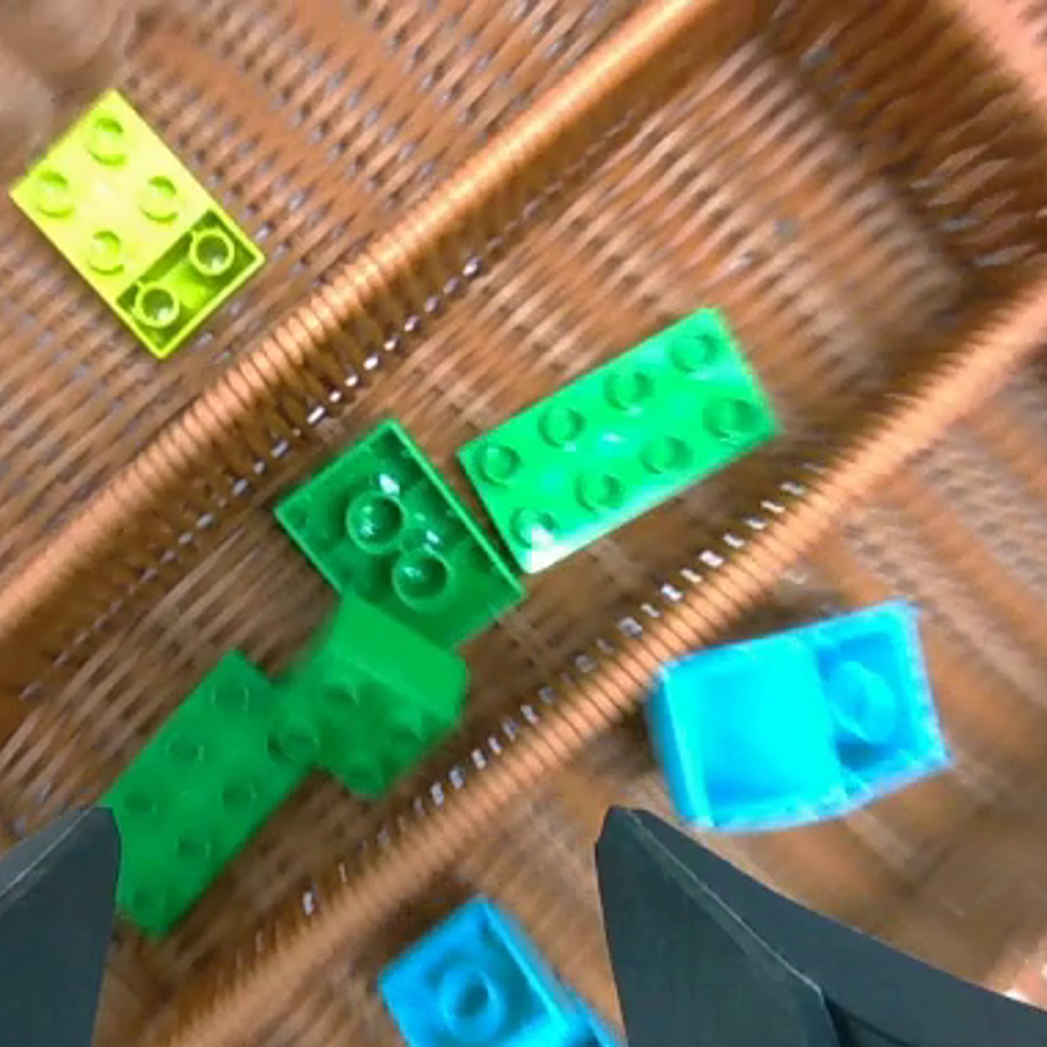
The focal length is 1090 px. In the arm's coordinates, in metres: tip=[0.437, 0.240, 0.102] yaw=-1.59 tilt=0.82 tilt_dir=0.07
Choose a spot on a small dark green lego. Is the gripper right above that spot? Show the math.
Small dark green lego: pixel (376, 695)
Going straight down, the gripper lands at: (391, 761)
Offset right in the image ≈ -0.002 m
Offset up in the image ≈ 0.014 m
Image right, in the arm's axes = (cos(yaw), sin(yaw)) = (cos(-1.59), sin(-1.59)) = (-0.019, -1.000)
Image up, in the arm's axes = (-sin(yaw), cos(yaw)) = (1.000, -0.019)
Move = offset right × image right + offset up × image up = -0.002 × (-0.019, -1.000) + 0.014 × (1.000, -0.019) = (0.014, 0.002) m
New position = tip + move = (0.437, 0.240) + (0.014, 0.002) = (0.451, 0.242) m
Length of the move = √(0.014² + 0.002²) = 0.014 m
Lined up (within 0.02 m)? 0.014 < 0.02, so yes
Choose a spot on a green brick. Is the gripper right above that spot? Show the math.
Green brick: pixel (676, 406)
Going straight down, the gripper lands at: (391, 761)
Offset right in the image ≈ 0.062 m
Offset up in the image ≈ 0.076 m
Image right, in the arm's axes = (cos(yaw), sin(yaw)) = (cos(-1.59), sin(-1.59)) = (-0.019, -1.000)
Image up, in the arm's axes = (-sin(yaw), cos(yaw)) = (1.000, -0.019)
Move = offset right × image right + offset up × image up = 0.062 × (-0.019, -1.000) + 0.076 × (1.000, -0.019) = (0.075, -0.063) m
New position = tip + move = (0.437, 0.240) + (0.075, -0.063) = (0.512, 0.177) m
Length of the move = √(0.075² + (-0.063)²) = 0.098 m
Lined up (within 0.02 m)? 0.098 ≥ 0.02, so no
